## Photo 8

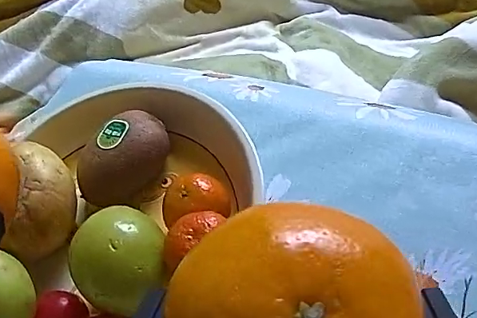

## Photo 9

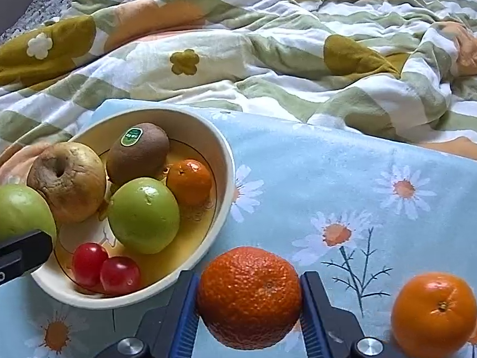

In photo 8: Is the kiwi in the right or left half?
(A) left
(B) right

(A) left

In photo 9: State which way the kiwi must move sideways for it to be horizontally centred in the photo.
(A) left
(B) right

(B) right

